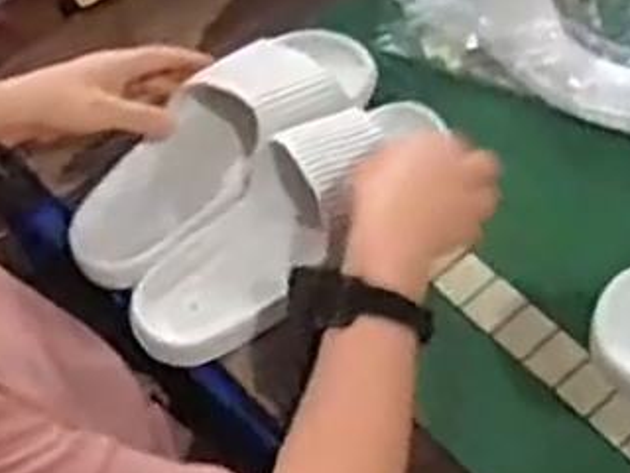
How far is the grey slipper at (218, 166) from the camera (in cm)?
96.0
